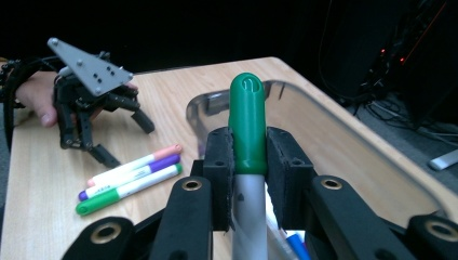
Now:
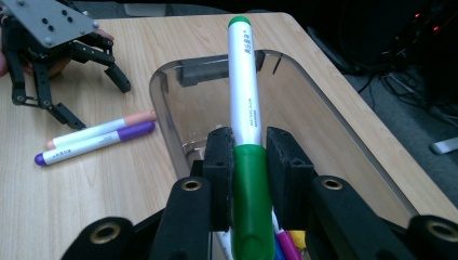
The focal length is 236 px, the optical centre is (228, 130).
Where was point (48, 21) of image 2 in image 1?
[97, 75]
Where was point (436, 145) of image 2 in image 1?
[434, 162]
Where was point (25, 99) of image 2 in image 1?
[72, 142]
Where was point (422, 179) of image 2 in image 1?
[426, 180]
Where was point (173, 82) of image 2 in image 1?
[202, 112]
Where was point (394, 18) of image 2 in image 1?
[365, 54]
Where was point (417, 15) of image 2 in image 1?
[383, 51]
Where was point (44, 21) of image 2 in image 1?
[95, 75]
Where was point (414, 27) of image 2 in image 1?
[383, 60]
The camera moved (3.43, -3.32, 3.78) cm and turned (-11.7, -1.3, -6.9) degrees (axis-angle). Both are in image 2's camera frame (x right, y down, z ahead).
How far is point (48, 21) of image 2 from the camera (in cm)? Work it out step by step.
In image 1: (97, 75)
Lens distortion: small
Without the rotation = (97, 75) rotated by (11.7, 1.3, 6.9) degrees = (105, 5)
Shift in x = 105 − 48 = 57 px
Pixels from centre = 105 − 228 = -123 px
Depth = (focal length × move right − pixels from centre × move ahead) ÷ shift = (236 × 3.43 − (-123) × 3.78) ÷ 57 = (809.48 − (-464.94)) ÷ 57 = 1274.42 ÷ 57 = 22.4 cm
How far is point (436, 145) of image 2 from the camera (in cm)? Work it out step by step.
In image 1: (434, 162)
Lens distortion: small
Without the rotation = (434, 162) rotated by (11.7, 1.3, 6.9) degrees = (437, 139)
Shift in y = 139 − 145 = -6 px, too small to triangulate
Depth by eye ≈ 135.6 cm
